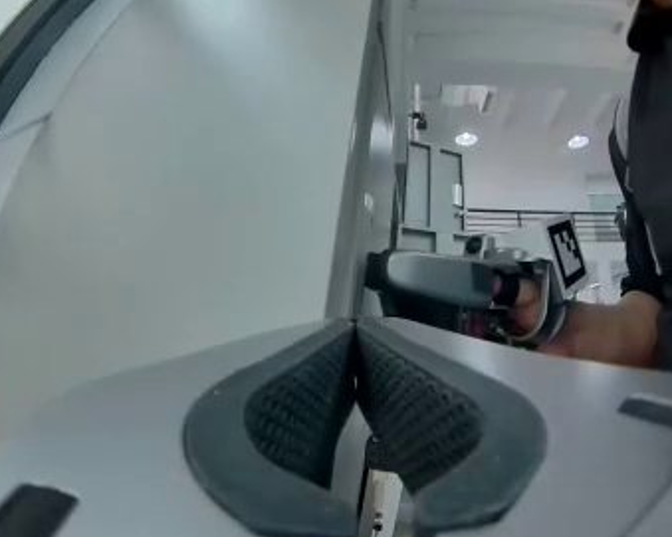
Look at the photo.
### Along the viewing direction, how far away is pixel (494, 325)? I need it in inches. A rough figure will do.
approximately 9 in

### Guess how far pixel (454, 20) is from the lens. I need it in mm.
approximately 1386 mm

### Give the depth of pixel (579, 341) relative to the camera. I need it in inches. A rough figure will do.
approximately 8 in

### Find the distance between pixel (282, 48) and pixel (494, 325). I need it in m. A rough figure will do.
approximately 0.29 m

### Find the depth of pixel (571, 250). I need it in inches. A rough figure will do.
approximately 8 in

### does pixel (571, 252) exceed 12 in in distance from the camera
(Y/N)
N

